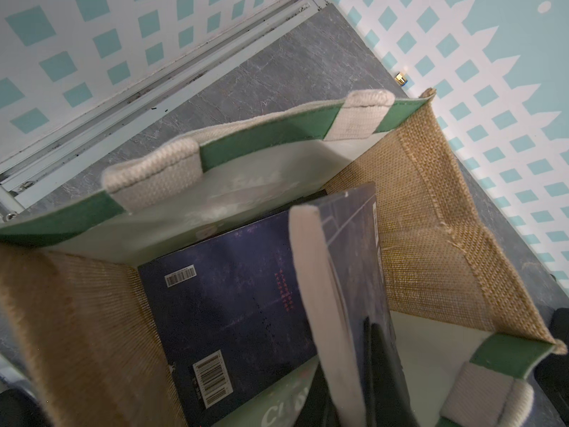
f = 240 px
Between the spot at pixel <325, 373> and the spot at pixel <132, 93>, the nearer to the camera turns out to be the spot at pixel <325, 373>.
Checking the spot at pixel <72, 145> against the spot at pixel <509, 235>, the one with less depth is the spot at pixel <72, 145>.
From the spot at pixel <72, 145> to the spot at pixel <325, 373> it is 31.8 cm.
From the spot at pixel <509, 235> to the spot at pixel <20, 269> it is 74.0 cm.
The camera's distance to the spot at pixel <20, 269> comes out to 7.2 cm.
